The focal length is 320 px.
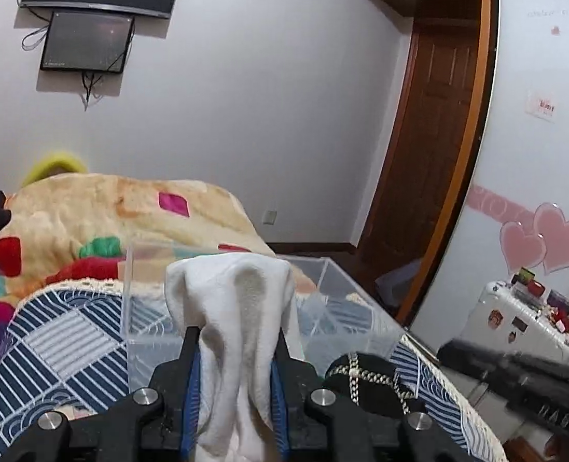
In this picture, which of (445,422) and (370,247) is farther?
(370,247)

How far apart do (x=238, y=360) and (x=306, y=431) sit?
0.118 feet

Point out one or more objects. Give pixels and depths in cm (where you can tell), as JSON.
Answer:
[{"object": "wardrobe", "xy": [547, 155]}, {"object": "white sock", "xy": [237, 337], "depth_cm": 9.6}, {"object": "clear plastic box", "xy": [335, 279]}]

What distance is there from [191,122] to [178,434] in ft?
5.31

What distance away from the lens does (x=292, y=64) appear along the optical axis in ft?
5.50

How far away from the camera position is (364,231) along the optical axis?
97.24 inches

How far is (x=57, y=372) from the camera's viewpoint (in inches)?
7.54

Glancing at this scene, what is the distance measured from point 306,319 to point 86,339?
0.869 ft

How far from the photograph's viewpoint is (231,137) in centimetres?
166.4

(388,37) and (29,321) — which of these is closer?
(29,321)

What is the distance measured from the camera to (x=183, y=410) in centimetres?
6.7

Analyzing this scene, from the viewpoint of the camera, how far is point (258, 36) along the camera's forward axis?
149.6 cm

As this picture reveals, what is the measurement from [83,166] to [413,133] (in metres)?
2.07

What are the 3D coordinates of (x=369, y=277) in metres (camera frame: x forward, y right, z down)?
(2.225, 0.617, 0.324)

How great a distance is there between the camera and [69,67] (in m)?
1.00

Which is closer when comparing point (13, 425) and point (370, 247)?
point (13, 425)

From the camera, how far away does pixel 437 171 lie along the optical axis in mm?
1941

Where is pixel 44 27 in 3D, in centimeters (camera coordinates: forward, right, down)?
(88.9, -99.1, -94.5)
